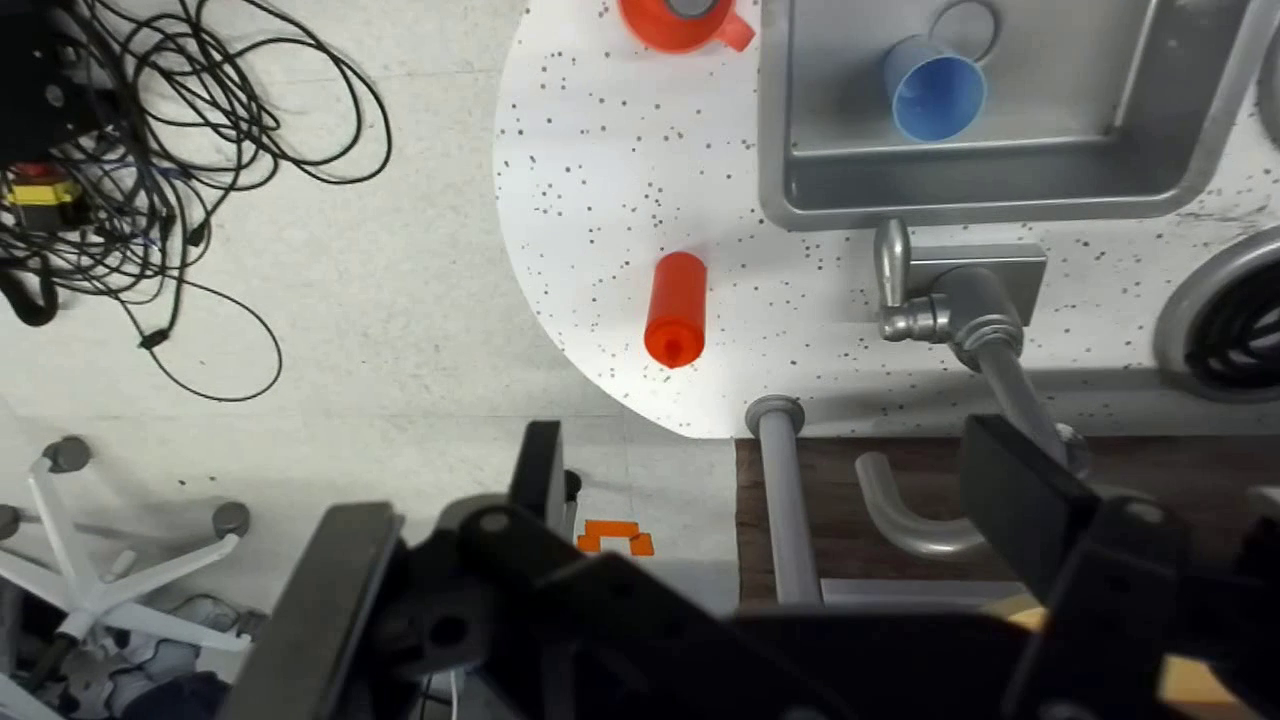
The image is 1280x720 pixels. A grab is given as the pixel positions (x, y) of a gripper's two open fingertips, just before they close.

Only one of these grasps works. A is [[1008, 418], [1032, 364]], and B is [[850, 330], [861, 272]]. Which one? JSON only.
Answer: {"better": "A", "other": "slips"}

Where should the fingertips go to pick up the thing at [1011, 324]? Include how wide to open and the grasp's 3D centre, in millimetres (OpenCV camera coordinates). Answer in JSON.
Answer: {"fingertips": [[884, 394], [1060, 363]], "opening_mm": 87, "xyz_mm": [175, 10, 387]}

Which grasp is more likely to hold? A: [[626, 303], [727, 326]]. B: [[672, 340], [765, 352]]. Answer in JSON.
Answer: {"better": "A", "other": "finger_hits_object"}

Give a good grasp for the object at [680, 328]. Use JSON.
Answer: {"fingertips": [[629, 312], [723, 322]]}

